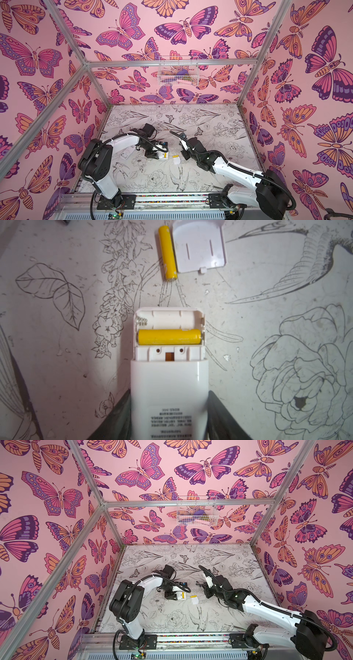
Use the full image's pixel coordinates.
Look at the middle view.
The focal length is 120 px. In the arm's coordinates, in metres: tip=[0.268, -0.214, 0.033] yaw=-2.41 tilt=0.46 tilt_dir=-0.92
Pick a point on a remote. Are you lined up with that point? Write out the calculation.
Remote: at (167, 376)
Where the gripper would land: (168, 399)
Gap right in the picture: about -0.001 m
Gap up in the picture: about 0.021 m
Picture right, in the arm's axes = (cos(yaw), sin(yaw)) = (cos(-2.41), sin(-2.41)) = (-0.744, -0.668)
Picture up, in the arm's axes = (-sin(yaw), cos(yaw)) = (0.668, -0.744)
Move = gap right * picture right + gap up * picture up = -0.001 * (-0.744, -0.668) + 0.021 * (0.668, -0.744) = (0.015, -0.015) m
Target = tip + move = (0.268, -0.214) + (0.015, -0.015) = (0.283, -0.229) m
Length of the move = sqrt(0.015^2 + (-0.015)^2) = 0.021 m
Lined up (within 0.02 m)? 0.021 >= 0.02, so no
